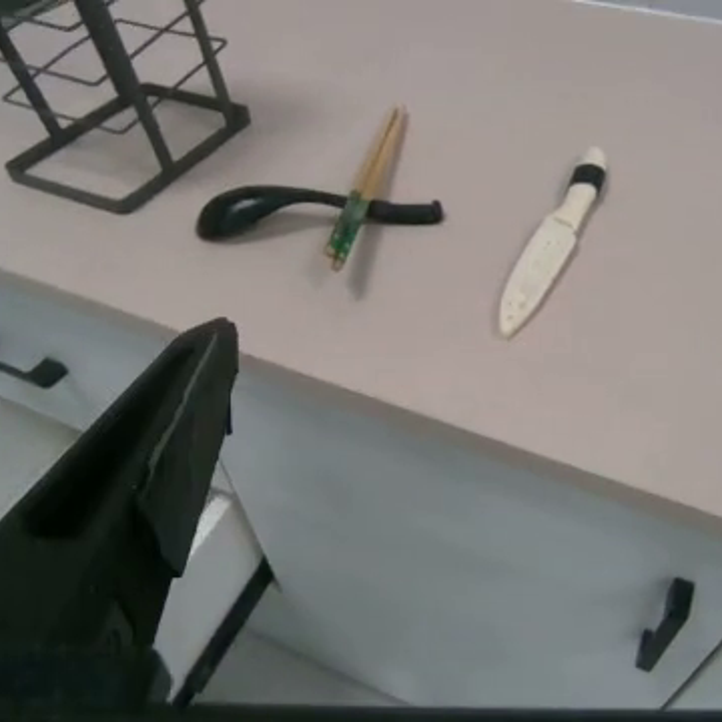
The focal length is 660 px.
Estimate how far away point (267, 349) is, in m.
0.39
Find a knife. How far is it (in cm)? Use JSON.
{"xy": [548, 251], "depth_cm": 46.5}
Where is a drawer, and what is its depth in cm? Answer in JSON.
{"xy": [476, 578], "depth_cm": 53.9}
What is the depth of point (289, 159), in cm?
54.6
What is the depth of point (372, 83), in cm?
66.8
